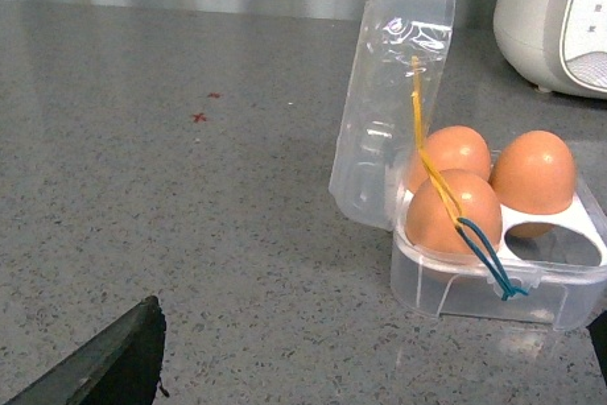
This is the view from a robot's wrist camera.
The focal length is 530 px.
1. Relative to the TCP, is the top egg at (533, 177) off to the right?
Yes.
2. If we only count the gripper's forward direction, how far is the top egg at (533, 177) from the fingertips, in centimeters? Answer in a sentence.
The forward offset of the top egg at (533, 177) from the gripper's fingertips along the approach axis is 14.5 cm.
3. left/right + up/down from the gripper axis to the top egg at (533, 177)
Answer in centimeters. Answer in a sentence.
The alignment correction needed for the top egg at (533, 177) in the tool frame is 8.7 cm right and 4.4 cm down.
